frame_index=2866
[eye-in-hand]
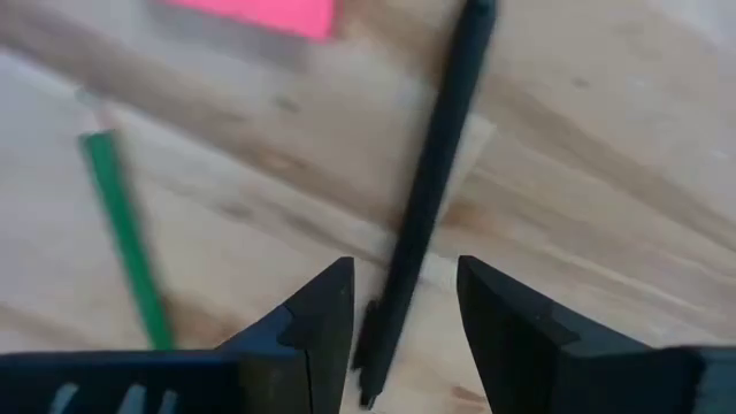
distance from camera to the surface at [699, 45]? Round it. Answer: About 0.10 m.
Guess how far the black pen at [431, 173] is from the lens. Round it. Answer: About 0.11 m.
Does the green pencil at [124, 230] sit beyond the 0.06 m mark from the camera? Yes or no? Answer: Yes.
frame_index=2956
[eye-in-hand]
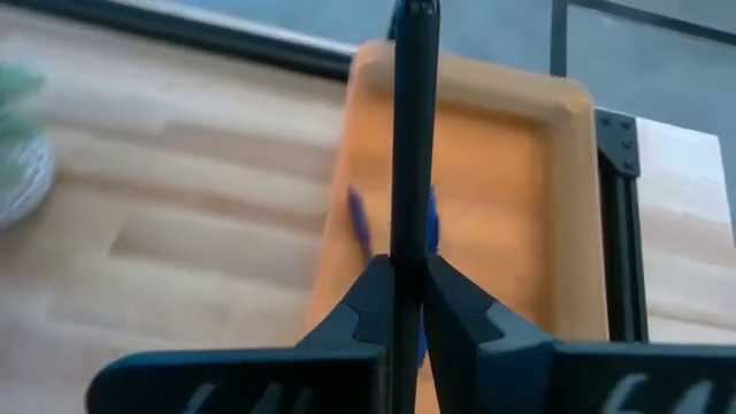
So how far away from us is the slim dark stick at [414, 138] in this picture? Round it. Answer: About 0.09 m.
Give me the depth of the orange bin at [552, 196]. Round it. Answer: About 0.32 m.
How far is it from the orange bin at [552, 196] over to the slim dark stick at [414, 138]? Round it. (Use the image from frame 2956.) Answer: About 0.27 m.
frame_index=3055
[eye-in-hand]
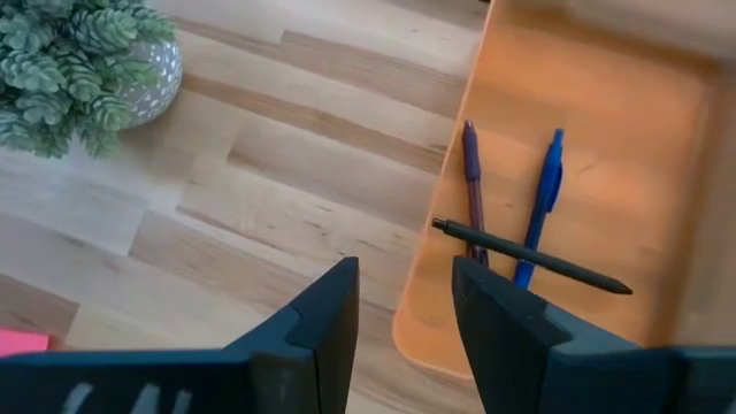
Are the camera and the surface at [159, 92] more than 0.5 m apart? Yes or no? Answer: No.
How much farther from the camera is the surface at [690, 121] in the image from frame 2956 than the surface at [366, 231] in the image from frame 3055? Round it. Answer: 1.26 m.
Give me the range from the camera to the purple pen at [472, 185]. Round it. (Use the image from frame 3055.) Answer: About 0.27 m.
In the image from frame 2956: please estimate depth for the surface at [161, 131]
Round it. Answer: About 0.30 m.
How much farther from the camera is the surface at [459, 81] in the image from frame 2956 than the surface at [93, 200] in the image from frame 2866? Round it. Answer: 0.19 m.
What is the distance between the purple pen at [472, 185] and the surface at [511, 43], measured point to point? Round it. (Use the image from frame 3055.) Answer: About 0.12 m.
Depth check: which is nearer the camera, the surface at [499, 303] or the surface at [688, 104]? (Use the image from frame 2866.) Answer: The surface at [499, 303].
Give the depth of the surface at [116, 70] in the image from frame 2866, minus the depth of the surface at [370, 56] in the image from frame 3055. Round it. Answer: -0.18 m.
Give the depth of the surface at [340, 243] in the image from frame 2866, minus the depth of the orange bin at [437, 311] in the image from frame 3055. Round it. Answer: -0.14 m.
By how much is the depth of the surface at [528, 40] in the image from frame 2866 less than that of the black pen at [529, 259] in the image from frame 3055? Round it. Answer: 0.16 m.
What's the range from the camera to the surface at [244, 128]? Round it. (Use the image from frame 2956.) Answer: About 0.31 m.
